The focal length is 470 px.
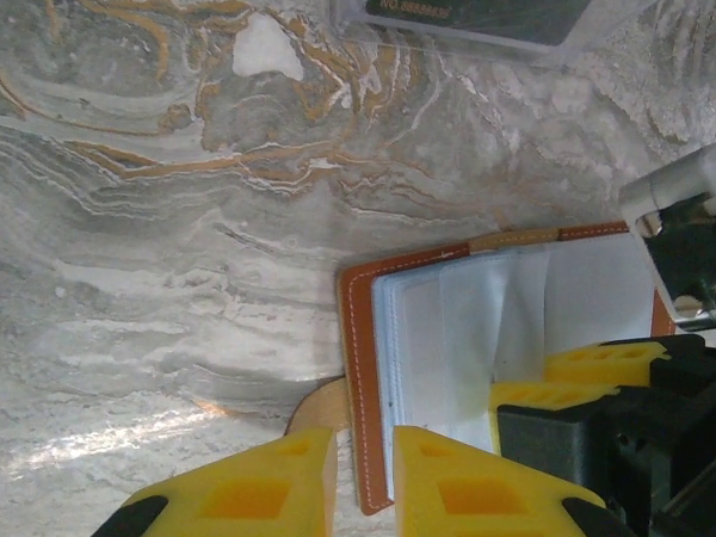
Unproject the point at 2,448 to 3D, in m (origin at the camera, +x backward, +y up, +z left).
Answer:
(-0.126, -0.049, 0.097)

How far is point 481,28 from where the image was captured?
0.534ft

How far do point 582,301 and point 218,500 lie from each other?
182 millimetres

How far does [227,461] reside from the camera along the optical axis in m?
0.07

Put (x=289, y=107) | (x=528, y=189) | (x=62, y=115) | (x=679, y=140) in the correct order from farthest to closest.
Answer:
(x=679, y=140) > (x=528, y=189) > (x=289, y=107) > (x=62, y=115)

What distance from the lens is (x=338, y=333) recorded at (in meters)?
0.17

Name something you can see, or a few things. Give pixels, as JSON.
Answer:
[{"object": "clear plastic tray", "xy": [495, 14]}]

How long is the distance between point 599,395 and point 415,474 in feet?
0.32

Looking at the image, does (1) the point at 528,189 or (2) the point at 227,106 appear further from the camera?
(1) the point at 528,189

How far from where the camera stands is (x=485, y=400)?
18.9 cm

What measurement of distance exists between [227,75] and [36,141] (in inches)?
2.07

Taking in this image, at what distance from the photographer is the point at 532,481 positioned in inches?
2.61

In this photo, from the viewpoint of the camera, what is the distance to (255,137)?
142 mm

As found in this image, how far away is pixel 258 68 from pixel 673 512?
0.501 feet

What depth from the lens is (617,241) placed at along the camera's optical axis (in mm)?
214

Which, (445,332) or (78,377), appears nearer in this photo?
(78,377)

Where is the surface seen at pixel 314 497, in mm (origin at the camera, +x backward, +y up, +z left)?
(-63, -31, 6)

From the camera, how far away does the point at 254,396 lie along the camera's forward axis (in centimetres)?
15.8
